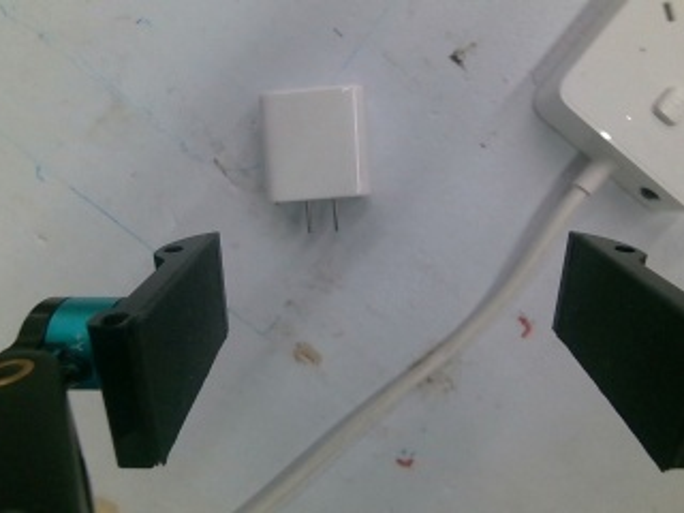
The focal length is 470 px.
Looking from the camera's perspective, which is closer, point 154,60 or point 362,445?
point 154,60

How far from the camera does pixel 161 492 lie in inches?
10.24

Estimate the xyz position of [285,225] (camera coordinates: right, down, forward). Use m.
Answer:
(-0.028, -0.016, 0.235)

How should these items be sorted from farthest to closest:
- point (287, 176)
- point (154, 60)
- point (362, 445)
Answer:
point (362, 445) → point (154, 60) → point (287, 176)

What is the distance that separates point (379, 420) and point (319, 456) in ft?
0.127

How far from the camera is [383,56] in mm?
221

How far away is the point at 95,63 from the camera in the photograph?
230 mm

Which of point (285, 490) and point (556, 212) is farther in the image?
point (285, 490)

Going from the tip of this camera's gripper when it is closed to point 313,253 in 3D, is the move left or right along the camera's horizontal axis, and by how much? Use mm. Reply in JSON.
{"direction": "left", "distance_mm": 26}

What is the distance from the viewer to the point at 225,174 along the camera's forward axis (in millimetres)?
234

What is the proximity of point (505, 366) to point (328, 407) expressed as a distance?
0.312 ft

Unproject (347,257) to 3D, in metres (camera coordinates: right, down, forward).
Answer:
(0.003, 0.001, 0.235)

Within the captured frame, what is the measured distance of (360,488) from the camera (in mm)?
252

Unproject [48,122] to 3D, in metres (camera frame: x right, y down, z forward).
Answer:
(-0.149, -0.068, 0.236)

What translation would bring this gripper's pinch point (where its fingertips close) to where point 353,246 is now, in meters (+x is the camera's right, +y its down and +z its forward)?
(-0.006, -0.012, 0.121)

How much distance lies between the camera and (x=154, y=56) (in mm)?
228

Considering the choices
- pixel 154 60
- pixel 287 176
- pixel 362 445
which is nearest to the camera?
pixel 287 176

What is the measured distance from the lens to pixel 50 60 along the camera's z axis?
0.760 feet

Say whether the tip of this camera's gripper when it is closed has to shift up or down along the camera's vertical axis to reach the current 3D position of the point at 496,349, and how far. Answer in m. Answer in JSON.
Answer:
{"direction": "down", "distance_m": 0.040}

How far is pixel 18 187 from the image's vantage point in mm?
241

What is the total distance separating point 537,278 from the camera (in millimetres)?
231

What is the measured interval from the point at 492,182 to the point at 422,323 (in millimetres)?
79

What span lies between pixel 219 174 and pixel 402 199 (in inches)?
3.65

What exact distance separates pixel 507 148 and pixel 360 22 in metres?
0.093

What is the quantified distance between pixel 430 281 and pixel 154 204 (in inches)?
5.73

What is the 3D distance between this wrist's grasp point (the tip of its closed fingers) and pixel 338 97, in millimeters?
114
